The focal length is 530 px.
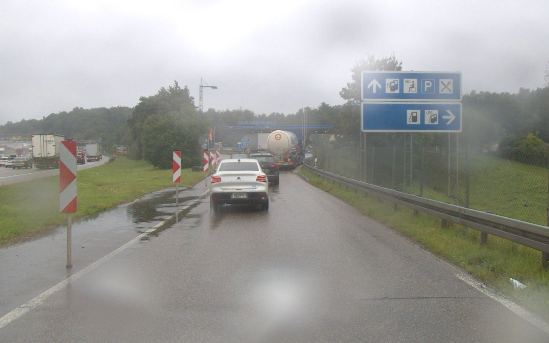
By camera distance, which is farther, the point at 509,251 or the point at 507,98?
the point at 507,98

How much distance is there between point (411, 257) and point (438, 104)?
16.5 metres

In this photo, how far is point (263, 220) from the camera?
1485cm

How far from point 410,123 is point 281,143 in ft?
73.6

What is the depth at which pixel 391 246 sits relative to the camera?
9326 mm

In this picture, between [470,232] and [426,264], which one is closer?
[426,264]

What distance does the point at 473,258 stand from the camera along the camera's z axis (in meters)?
8.38

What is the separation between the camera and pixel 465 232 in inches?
412

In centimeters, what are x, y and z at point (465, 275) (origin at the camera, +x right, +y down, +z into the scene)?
(253, 131, 705)

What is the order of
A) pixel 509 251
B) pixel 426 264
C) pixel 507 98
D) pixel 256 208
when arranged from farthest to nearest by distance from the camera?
1. pixel 507 98
2. pixel 256 208
3. pixel 509 251
4. pixel 426 264

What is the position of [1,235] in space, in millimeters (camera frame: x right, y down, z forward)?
(-5270, 1179, 10255)

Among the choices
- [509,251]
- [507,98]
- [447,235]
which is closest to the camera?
[509,251]

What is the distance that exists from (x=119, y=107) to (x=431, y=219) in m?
7.64

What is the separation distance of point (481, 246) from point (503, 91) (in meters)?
15.9

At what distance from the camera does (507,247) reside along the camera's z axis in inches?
345

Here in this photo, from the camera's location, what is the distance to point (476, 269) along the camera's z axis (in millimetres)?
7542

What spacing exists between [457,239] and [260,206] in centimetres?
645

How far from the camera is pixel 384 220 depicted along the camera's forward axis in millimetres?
13440

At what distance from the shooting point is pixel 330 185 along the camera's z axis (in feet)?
86.2

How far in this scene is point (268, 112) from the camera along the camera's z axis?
4529 centimetres

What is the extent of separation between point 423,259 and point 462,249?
1151 millimetres

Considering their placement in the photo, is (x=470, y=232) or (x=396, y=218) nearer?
(x=470, y=232)

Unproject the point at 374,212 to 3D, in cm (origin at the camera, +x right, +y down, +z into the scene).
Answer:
(282, 111, 1502)
